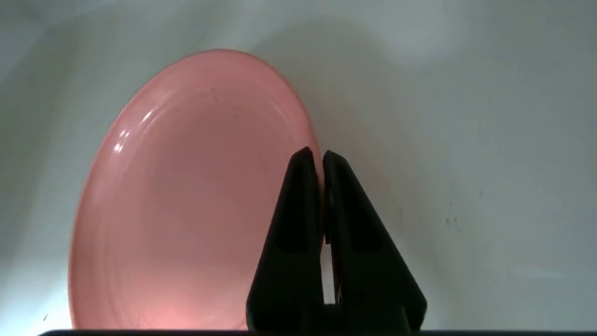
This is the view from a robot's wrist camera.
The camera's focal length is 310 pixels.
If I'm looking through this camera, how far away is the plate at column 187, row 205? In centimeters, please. 16cm
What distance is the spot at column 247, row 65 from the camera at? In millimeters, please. 144mm
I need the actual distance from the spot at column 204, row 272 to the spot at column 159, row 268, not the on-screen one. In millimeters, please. 28mm
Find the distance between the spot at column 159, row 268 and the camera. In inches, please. 6in
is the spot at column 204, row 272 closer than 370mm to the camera Yes
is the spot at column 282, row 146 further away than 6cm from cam Yes
